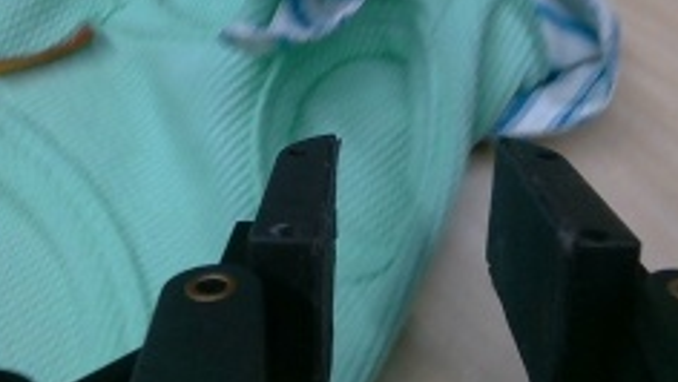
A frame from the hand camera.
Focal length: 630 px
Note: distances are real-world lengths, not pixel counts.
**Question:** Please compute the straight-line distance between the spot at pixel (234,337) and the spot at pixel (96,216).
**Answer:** 10.6 centimetres

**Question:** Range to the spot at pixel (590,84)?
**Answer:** 14.8 centimetres

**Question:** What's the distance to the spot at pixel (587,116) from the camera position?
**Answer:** 16.3 centimetres

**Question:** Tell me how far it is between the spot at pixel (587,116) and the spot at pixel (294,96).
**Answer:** 7.8 centimetres

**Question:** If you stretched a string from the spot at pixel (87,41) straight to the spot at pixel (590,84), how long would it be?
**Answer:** 13.8 centimetres

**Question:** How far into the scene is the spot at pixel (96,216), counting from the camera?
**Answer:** 15.7 centimetres

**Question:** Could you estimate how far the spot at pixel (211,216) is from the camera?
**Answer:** 14.7 centimetres

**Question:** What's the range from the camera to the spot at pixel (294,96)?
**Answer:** 15.7 centimetres

